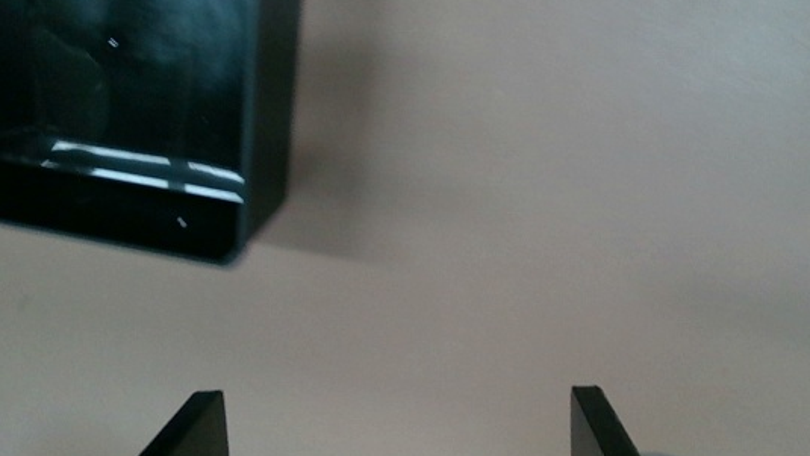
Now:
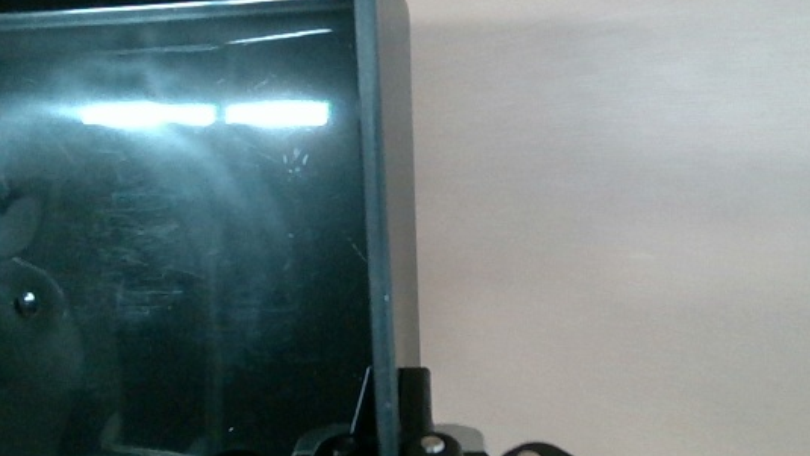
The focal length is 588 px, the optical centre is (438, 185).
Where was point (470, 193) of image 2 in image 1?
[400, 27]
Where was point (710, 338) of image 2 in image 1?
[537, 149]
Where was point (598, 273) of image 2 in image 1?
[472, 93]
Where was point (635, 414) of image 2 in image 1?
[481, 189]
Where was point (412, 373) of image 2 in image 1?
on the gripper
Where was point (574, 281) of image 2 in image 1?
[456, 95]
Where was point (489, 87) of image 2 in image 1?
out of view
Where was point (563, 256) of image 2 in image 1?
[452, 78]
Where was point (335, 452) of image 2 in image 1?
on the gripper
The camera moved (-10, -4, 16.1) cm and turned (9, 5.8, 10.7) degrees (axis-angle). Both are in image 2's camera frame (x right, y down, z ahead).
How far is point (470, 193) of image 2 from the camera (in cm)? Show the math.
Same point in image 1: (400, 27)
Lens distortion: small
With the camera's turn undone = (400, 27) rotated by (-9, -5.8, -10.7) degrees = (322, 136)
Shift in x = 322 − 470 = -148 px
Pixels from centre = 322 − 438 = -116 px
Depth = (focal length × move right − pixels from centre × move ahead) ÷ shift = (588 × (-10) − (-116) × 16.1) ÷ (-148) = (-5880 − (-1867.6)) ÷ (-148) = -4012.4 ÷ (-148) = 27.1 cm
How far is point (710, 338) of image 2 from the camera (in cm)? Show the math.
Same point in image 1: (537, 149)
Lens distortion: small
With the camera's turn undone = (537, 149) rotated by (-9, -5.8, -10.7) degrees = (477, 229)
Shift in x = 477 − 710 = -233 px
Pixels from centre = 477 − 438 = 39 px
Depth = (focal length × move right − pixels from centre × move ahead) ÷ shift = (588 × (-10) − 39 × 16.1) ÷ (-233) = (-5880 − 627.9) ÷ (-233) = -6507.9 ÷ (-233) = 27.9 cm
